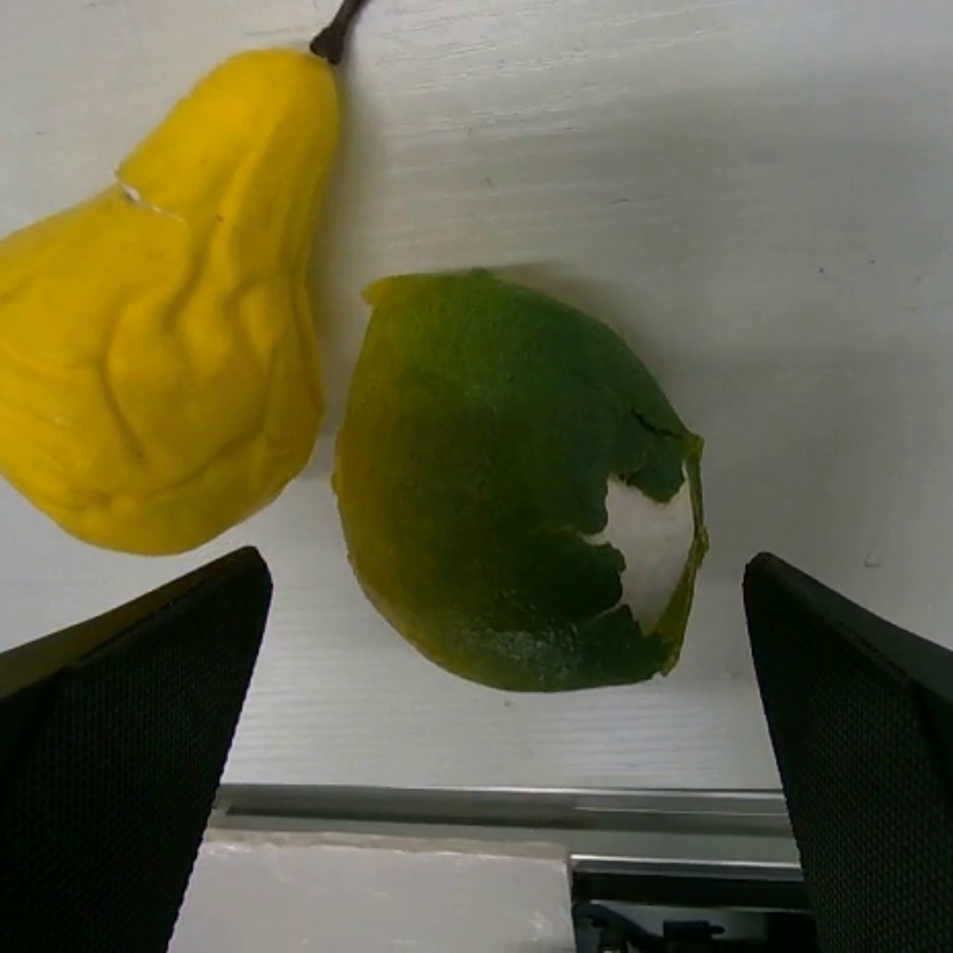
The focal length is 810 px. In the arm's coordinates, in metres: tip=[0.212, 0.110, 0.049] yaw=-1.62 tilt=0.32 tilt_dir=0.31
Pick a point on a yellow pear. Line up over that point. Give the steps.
Yellow pear: pixel (120, 352)
Going straight down, the gripper lands at: (504, 561)
Gap right in the image ≈ -0.056 m
Gap up in the image ≈ 0.044 m
Image right, in the arm's axes = (cos(yaw), sin(yaw)) = (cos(-1.62), sin(-1.62)) = (-0.049, -0.999)
Image up, in the arm's axes = (-sin(yaw), cos(yaw)) = (0.999, -0.049)
Move = gap right × image right + gap up × image up = -0.056 × (-0.049, -0.999) + 0.044 × (0.999, -0.049) = (0.047, 0.054) m
Target = tip + move = (0.212, 0.110) + (0.047, 0.054) = (0.259, 0.164) m
Length of the move = √(0.047² + 0.054²) = 0.072 m
Lined up to begin with (within 0.02 m)? 0.072 ≥ 0.02, so no
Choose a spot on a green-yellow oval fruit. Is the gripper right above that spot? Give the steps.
Green-yellow oval fruit: pixel (518, 485)
Going straight down, the gripper lands at: (504, 561)
Gap right in the image ≈ 0.005 m
Gap up in the image ≈ 0.027 m
Image right, in the arm's axes = (cos(yaw), sin(yaw)) = (cos(-1.62), sin(-1.62)) = (-0.049, -0.999)
Image up, in the arm's axes = (-sin(yaw), cos(yaw)) = (0.999, -0.049)
Move = gap right × image right + gap up × image up = 0.005 × (-0.049, -0.999) + 0.027 × (0.999, -0.049) = (0.027, -0.006) m
Target = tip + move = (0.212, 0.110) + (0.027, -0.006) = (0.239, 0.104) m
Length of the move = √(0.027² + (-0.006)²) = 0.028 m
Lined up (within 0.02 m)? 0.028 ≥ 0.02, so no
